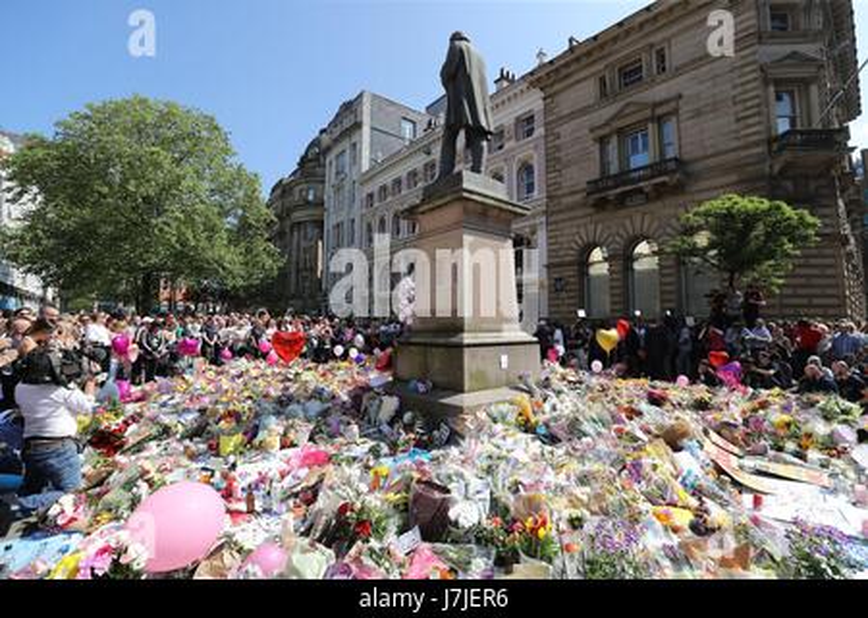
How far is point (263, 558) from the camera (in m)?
2.238
